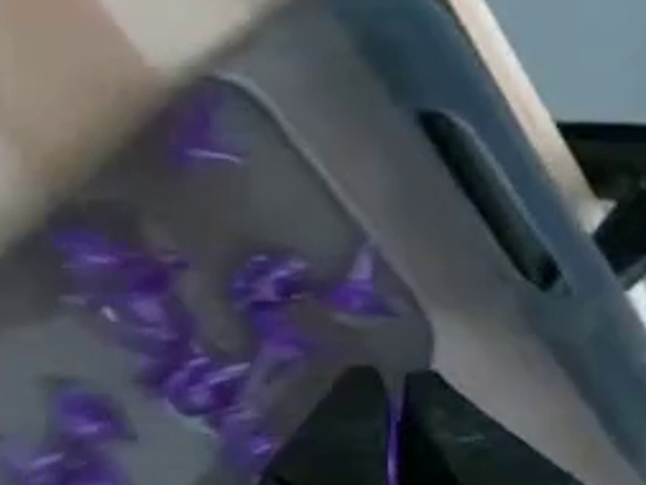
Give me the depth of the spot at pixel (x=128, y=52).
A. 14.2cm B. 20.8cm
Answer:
B.
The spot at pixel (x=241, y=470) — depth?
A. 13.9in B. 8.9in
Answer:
B.
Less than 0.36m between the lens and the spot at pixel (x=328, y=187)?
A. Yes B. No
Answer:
A.
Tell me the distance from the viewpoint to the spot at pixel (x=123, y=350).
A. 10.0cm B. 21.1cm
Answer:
B.
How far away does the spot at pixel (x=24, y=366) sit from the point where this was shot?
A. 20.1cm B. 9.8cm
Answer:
A.
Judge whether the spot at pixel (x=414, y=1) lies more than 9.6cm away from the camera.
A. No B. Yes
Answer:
B.
